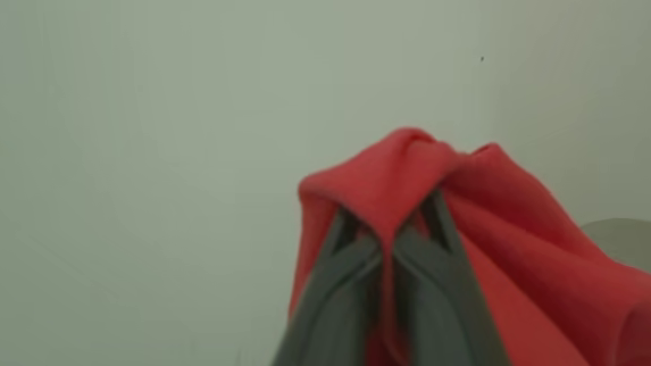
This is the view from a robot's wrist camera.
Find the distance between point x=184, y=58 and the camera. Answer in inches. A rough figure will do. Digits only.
18
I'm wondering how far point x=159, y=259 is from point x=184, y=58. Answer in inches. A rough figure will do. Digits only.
6
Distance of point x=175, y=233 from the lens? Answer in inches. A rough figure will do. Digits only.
19
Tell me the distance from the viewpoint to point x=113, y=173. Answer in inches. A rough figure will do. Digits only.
17
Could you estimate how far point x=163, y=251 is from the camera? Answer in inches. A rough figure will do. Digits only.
18
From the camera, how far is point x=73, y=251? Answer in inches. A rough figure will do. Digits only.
17
